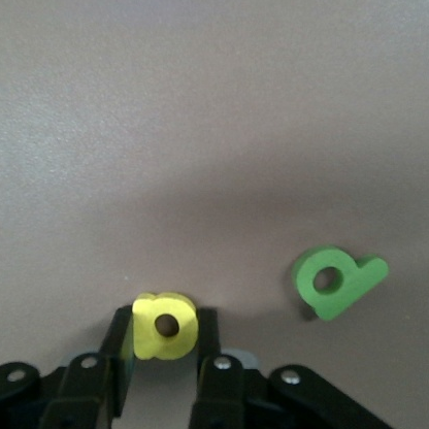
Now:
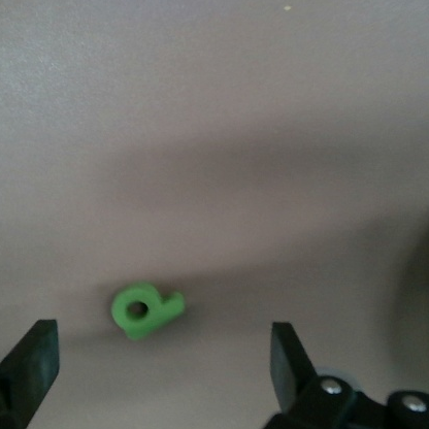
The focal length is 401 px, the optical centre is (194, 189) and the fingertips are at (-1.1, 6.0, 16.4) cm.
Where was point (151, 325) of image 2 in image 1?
[349, 297]
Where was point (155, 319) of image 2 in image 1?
[353, 288]
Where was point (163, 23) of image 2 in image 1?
out of view
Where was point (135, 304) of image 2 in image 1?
[323, 273]
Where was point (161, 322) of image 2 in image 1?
[361, 292]
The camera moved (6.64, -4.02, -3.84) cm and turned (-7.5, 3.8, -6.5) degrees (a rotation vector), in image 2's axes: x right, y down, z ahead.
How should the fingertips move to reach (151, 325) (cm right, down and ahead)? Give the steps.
In image 1: (349, 297)
Lens distortion: small
Corrected for the turn = (349, 297) rotated by (7.5, -3.8, 6.5) degrees = (306, 255)
Disparity in x = 306 - 151 = 155 px
Pixels from centre = 306 - 194 = 112 px
Depth = (focal length * move right - pixels from centre * move ahead) / disparity = (401 * 6.64 - 112 * (-3.84)) / 155 = (2662.64 - (-430.08)) / 155 = 3092.72 / 155 = 20.0 cm
Right of the camera = (x - centre x) * depth / focal length = (151 - 194) * 20.0 / 401 = -2.1 cm
Down from the camera = (y - centre y) * depth / focal length = (325 - 189) * 20.0 / 401 = 6.8 cm
From the fingertips = (right, down, depth) - fingertips = (-2.1, 6.8, 20.0) - (-1.1, 6.0, 16.4) = (-1.0, 0.8, 3.6) cm
Between the fingers? no
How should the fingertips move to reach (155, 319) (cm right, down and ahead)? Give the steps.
In image 1: (353, 288)
Lens distortion: small
Corrected for the turn = (353, 288) rotated by (7.5, -3.8, 6.5) degrees = (311, 247)
Disparity in x = 311 - 155 = 156 px
Pixels from centre = 311 - 194 = 117 px
Depth = (focal length * move right - pixels from centre * move ahead) / disparity = (401 * 6.64 - 117 * (-3.84)) / 156 = (2662.64 - (-449.28)) / 156 = 3111.92 / 156 = 19.9 cm
Right of the camera = (x - centre x) * depth / focal length = (155 - 194) * 19.9 / 401 = -1.9 cm
Down from the camera = (y - centre y) * depth / focal length = (319 - 189) * 19.9 / 401 = 6.5 cm
From the fingertips = (right, down, depth) - fingertips = (-1.9, 6.5, 19.9) - (-1.1, 6.0, 16.4) = (-0.8, 0.5, 3.5) cm
Between the fingers? no
